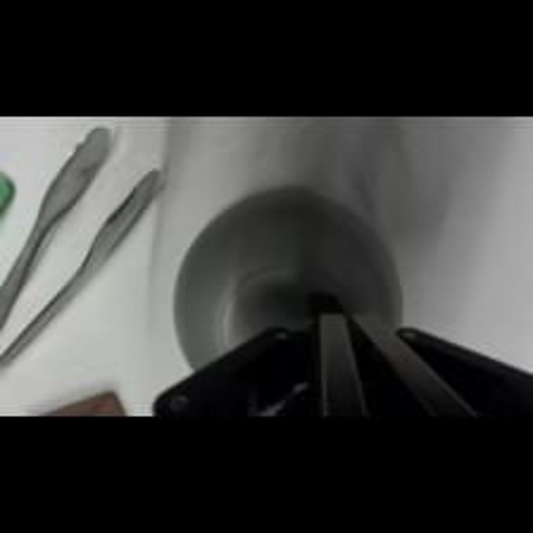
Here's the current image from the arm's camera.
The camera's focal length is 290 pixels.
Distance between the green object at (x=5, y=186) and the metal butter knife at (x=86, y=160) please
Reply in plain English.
roughly 7.4 centimetres
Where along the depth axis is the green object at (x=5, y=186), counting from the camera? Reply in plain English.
22.0 centimetres or so.
